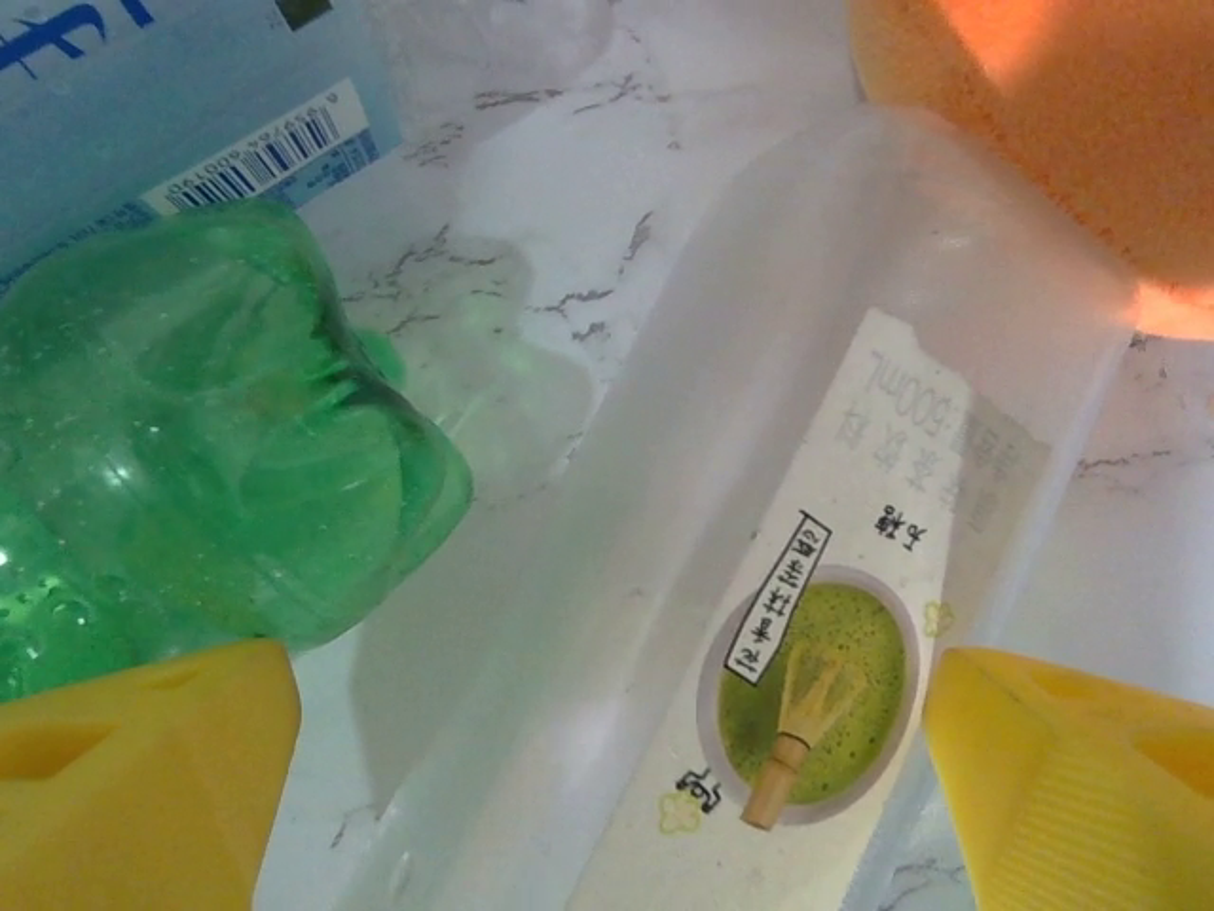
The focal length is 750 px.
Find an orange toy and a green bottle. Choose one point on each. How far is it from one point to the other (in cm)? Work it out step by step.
Orange toy: at (1089, 93), depth ≈ 8.8 cm
Green bottle: at (220, 475), depth ≈ 8.8 cm
Gap across the image ≈ 11.4 cm
Depth gap = 8.8 - 8.8 = 0.0 cm
Distance = √(gap across the image² + depth gap²) = √(11.4² + 0.0²) = 11.4 cm
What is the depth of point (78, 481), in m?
0.08
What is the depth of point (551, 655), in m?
0.14
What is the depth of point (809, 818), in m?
0.08
